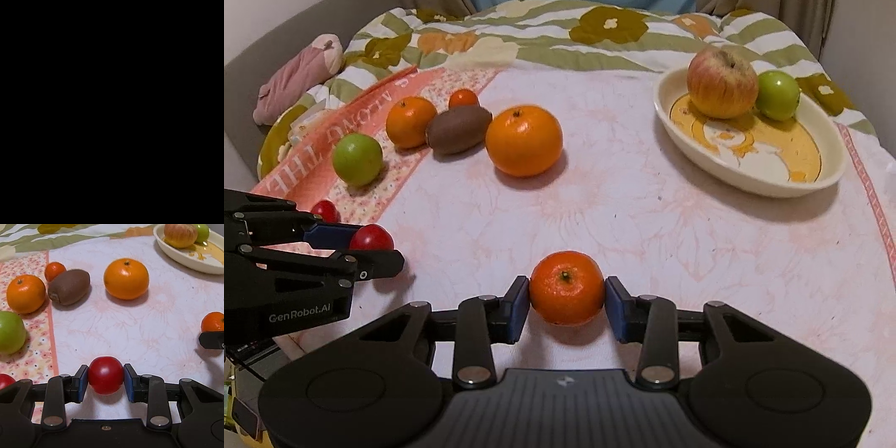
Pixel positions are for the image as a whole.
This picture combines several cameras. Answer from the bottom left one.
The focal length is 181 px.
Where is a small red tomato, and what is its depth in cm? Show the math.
Location: (106, 375)
Edges: (106, 356), (106, 395)
Span in the image = 395 - 356 = 39 px
Real span ≈ 3.2 cm
Depth = focal length × real span / span in the image = 181 × 3.2 / 39 = 14.9 cm
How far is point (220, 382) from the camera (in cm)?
16.9
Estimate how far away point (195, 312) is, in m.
0.23
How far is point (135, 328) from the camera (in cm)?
22.1
